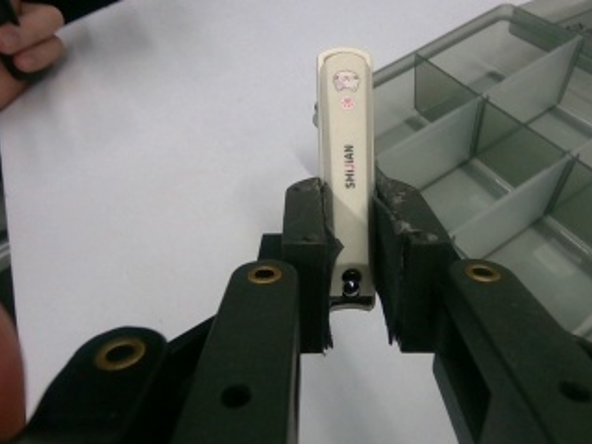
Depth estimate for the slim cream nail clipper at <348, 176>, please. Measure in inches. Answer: 4.0 in
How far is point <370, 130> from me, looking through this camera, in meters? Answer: 0.100 m
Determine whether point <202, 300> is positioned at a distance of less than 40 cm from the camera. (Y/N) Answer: Y
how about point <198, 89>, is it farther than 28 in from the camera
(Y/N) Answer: N
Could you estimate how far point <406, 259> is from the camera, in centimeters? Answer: 7.8 cm
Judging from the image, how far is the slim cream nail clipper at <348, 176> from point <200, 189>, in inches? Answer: 6.1 in
